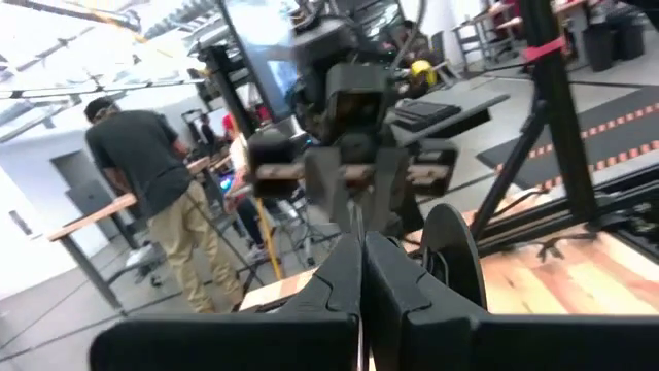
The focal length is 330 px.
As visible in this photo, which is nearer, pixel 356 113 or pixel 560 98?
pixel 356 113

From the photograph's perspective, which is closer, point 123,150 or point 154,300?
point 123,150

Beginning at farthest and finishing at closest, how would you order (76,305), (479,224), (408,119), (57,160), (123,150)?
(57,160) > (76,305) > (123,150) > (408,119) > (479,224)

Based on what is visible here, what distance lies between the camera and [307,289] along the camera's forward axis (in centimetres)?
6.6

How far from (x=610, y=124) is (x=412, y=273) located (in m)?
3.180

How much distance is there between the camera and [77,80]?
4288mm

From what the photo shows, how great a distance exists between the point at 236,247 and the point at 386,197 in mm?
3266

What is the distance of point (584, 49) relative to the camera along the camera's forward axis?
366.7 cm

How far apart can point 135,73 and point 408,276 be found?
5500mm

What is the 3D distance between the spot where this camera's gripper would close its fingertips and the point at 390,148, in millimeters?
183

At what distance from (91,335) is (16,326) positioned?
192.1 centimetres

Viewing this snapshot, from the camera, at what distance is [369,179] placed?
0.292 meters

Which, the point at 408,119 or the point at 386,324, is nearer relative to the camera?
the point at 386,324

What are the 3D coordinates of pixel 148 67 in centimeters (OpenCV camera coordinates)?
(-256.8, -169.4, 462.9)

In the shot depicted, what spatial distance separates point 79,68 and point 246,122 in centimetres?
454.9

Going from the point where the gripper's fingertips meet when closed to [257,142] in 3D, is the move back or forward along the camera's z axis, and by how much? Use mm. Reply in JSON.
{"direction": "forward", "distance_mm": 173}

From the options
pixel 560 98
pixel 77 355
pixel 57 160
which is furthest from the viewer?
pixel 57 160

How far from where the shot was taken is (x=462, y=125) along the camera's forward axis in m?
0.980

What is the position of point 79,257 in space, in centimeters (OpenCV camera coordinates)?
(-203.9, 55.3, 266.4)

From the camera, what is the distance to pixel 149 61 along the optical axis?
462.7 centimetres

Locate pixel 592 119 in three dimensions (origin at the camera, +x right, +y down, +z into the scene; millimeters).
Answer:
(2084, -557, 2640)

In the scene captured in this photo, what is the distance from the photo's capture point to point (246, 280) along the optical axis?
2660mm

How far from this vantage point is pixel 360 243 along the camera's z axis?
0.094 metres

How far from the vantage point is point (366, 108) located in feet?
0.932

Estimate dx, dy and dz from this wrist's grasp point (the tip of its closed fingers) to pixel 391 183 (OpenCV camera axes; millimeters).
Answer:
(38, -23, 160)

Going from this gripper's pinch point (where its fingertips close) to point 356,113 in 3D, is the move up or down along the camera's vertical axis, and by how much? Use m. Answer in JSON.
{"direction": "up", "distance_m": 0.083}

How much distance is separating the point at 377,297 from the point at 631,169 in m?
2.461
